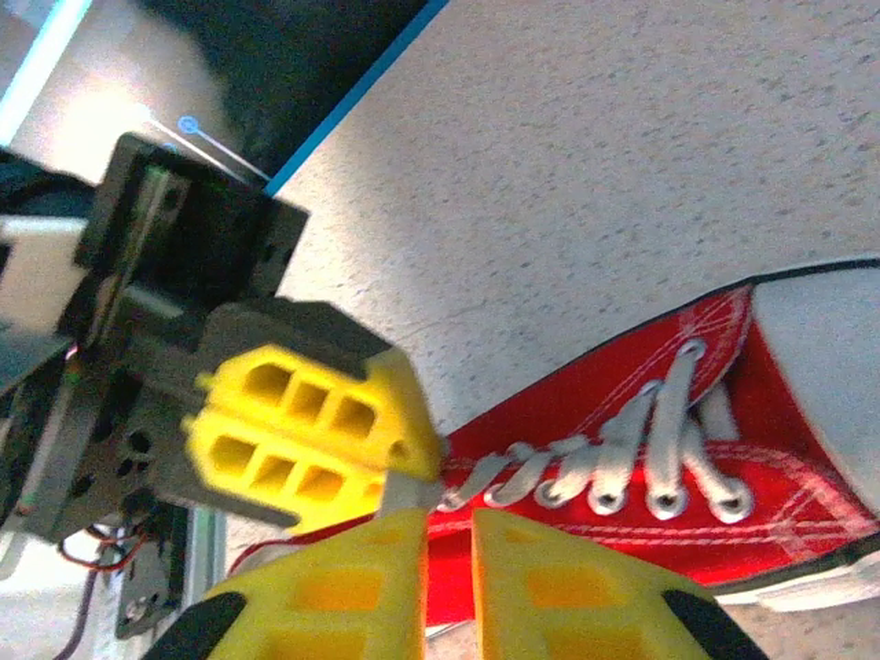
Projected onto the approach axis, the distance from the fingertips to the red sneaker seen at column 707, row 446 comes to 43 millimeters.
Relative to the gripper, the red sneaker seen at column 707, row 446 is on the right.
